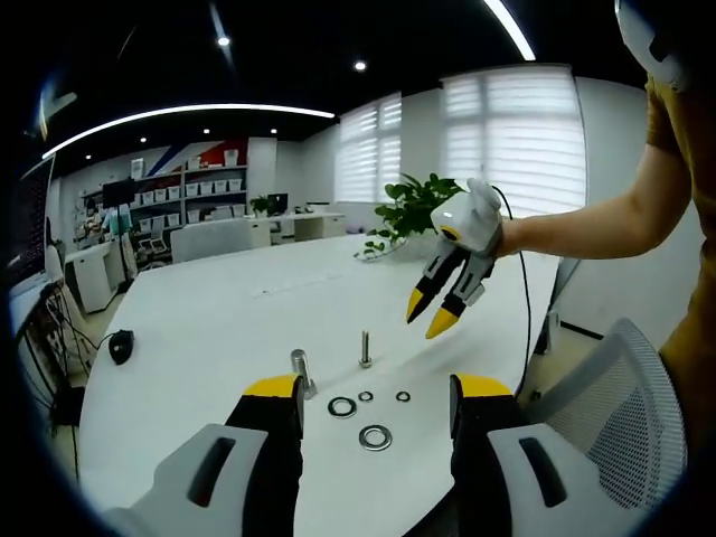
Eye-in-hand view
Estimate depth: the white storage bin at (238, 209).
4525mm

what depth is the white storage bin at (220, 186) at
4219mm

